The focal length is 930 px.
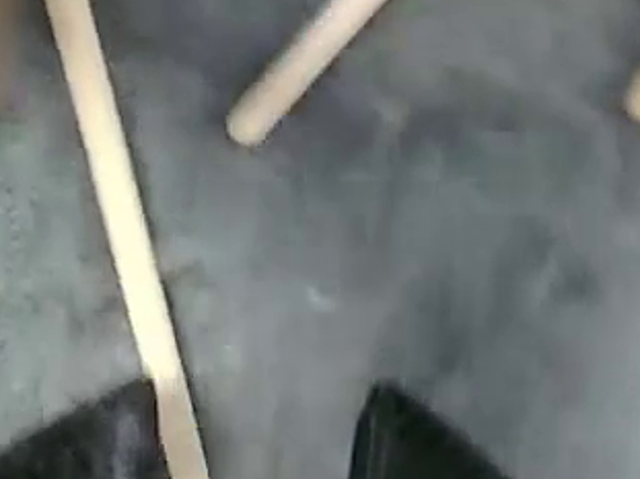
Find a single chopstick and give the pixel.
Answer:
(95, 128)

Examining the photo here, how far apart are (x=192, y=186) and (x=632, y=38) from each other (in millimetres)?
68

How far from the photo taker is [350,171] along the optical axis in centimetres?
13.8

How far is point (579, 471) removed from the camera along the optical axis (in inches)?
6.37

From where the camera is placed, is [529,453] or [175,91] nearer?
[175,91]

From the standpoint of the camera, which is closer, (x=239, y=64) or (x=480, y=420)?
(x=239, y=64)

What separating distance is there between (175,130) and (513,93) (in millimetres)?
50

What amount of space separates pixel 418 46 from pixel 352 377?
0.171 ft

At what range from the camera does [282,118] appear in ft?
0.44

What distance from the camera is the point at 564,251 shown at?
0.488 ft

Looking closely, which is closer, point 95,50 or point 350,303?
point 95,50

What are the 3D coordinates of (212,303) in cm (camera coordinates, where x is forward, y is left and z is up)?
(14.0, 1.6, -1.0)

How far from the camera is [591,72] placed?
5.54 inches

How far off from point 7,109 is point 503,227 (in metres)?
0.08

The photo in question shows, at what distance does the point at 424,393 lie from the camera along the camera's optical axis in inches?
5.98

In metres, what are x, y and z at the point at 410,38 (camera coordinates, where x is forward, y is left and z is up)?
(0.134, -0.013, 0.029)

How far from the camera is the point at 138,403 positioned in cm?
11.8

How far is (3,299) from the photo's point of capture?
0.13 metres
